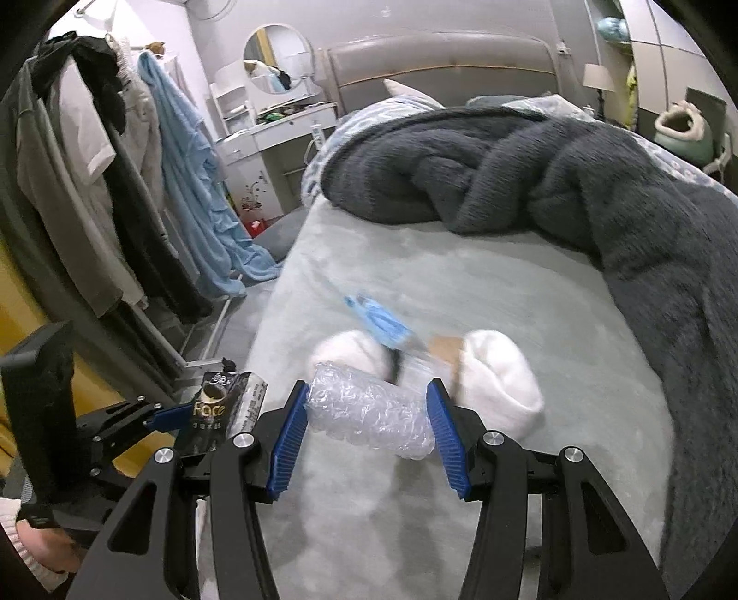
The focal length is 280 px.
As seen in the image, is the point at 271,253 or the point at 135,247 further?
the point at 271,253

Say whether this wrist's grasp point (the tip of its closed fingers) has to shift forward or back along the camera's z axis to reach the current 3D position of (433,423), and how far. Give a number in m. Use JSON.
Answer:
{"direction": "back", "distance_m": 0.026}

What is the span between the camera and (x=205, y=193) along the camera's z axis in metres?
0.920

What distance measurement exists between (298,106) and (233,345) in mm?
1425

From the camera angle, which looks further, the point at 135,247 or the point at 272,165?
the point at 272,165

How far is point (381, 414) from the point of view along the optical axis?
0.349ft

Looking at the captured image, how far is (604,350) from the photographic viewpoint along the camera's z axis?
0.185 meters

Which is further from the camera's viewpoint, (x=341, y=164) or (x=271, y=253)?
(x=271, y=253)

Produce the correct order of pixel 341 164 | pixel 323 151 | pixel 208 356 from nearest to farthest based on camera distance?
pixel 341 164
pixel 323 151
pixel 208 356

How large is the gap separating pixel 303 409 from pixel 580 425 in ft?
0.629

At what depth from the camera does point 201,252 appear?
3.311 feet

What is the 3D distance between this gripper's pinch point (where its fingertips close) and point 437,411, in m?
0.039

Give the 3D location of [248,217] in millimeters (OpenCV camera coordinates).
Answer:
(-760, -594, 1617)

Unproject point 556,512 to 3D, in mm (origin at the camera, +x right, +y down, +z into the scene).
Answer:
(51, 54, 48)

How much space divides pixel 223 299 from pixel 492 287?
1189mm

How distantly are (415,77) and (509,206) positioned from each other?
58.58 inches

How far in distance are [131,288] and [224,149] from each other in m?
1.213

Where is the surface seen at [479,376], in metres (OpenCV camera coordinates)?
(0.067, 0.040, 0.159)

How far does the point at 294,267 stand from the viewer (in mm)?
426

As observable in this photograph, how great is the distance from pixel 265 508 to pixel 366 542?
80mm

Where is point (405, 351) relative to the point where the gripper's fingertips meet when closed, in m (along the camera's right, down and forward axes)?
(0.024, -0.009, 0.060)

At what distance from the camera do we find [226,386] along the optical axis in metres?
0.175

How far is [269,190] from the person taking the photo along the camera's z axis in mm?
1541

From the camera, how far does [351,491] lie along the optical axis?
0.539 ft

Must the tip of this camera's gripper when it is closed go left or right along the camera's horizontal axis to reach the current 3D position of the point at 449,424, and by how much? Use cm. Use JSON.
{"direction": "right", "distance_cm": 2.6}

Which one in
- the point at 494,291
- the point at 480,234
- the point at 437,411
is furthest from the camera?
the point at 480,234

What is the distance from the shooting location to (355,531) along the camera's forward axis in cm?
14.2
